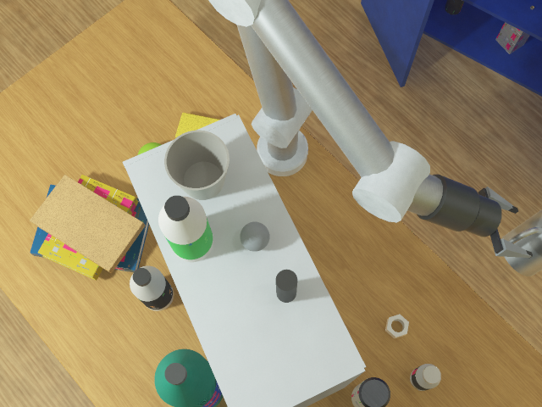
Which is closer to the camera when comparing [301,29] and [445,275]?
[301,29]

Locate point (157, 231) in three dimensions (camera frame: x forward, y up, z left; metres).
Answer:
(0.987, -0.042, 0.168)

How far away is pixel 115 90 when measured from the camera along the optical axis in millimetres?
1454

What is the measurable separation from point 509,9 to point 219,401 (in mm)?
1397

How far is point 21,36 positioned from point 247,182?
60.43 inches

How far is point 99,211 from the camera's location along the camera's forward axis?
1286mm

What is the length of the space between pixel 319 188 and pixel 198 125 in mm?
284

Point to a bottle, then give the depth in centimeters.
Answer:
[425,377], 115.3 centimeters

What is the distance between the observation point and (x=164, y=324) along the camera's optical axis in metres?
1.285

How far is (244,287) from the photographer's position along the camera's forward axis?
95.7 cm

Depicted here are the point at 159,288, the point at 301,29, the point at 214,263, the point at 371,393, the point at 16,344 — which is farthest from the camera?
the point at 16,344

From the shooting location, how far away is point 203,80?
1459mm

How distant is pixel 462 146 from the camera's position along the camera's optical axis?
2.058 m

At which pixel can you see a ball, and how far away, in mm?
(254, 236), 938 mm

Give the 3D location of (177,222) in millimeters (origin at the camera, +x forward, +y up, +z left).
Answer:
(845, -24, 118)

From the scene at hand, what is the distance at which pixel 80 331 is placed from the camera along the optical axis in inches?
50.54

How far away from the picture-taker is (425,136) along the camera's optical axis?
2070 mm

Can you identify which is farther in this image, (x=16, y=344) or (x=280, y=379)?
(x=16, y=344)

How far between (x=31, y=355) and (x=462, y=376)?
3.968 ft
